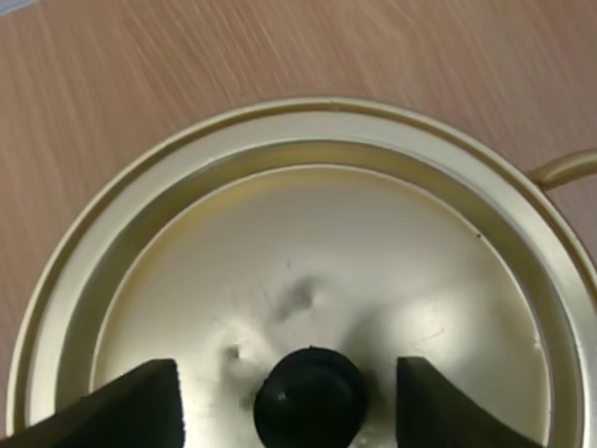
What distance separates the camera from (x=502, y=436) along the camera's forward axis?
7.2cm

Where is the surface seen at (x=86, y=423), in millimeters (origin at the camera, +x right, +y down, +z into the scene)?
(-34, 32, 84)

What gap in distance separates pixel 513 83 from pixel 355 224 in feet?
0.388

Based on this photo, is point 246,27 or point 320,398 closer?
point 320,398

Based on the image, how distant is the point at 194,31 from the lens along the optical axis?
0.241m

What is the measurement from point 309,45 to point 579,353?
6.65 inches

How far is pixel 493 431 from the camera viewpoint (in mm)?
74

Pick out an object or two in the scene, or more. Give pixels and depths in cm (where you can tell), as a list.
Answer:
- black knob [311,405]
- gold lid [427,288]: 14.5 cm

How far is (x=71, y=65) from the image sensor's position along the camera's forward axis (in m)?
0.246

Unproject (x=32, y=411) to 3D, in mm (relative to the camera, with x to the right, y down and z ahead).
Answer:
(-76, 54, 150)

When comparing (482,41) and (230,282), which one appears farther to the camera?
(482,41)

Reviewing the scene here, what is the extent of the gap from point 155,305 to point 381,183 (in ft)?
0.251

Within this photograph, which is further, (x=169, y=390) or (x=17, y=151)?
(x=17, y=151)

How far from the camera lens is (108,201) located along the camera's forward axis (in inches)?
6.29

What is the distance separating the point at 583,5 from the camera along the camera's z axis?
0.721 ft

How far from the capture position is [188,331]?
0.500ft

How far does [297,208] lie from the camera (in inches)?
6.06

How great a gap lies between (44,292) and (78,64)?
0.131 m
